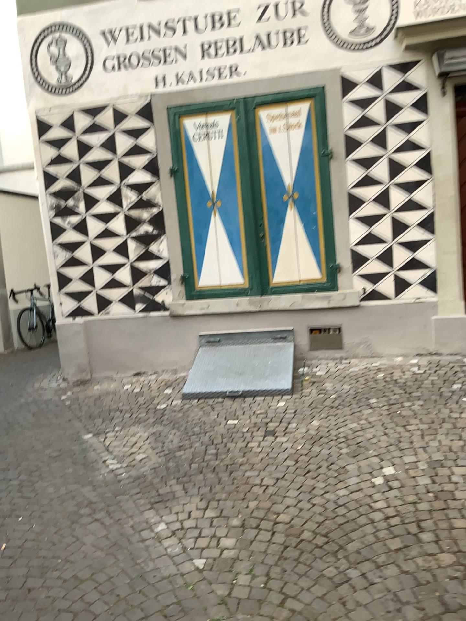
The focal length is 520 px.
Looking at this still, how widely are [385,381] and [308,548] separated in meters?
2.20

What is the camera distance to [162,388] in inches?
197

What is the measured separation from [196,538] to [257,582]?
461 mm

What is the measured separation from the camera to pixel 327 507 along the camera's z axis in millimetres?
2705

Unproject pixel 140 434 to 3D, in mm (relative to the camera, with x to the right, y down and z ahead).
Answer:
(-711, 959, 3967)

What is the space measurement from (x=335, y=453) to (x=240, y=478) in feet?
2.03

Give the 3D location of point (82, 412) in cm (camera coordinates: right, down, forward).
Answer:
(-132, 91, 454)

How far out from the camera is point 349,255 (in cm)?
498

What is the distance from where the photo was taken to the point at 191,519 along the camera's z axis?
276 cm

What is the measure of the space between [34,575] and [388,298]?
12.3ft

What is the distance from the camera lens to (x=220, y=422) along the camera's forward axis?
4000 mm

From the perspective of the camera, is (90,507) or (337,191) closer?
(90,507)

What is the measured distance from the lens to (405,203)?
4867mm

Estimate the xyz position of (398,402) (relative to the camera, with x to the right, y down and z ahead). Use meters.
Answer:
(1.22, 0.70, 3.87)

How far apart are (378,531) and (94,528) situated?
4.74 feet

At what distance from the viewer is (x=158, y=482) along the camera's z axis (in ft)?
10.5

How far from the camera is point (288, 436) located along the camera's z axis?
3.60 meters

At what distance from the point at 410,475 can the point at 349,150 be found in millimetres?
3188

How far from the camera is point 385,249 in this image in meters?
4.90
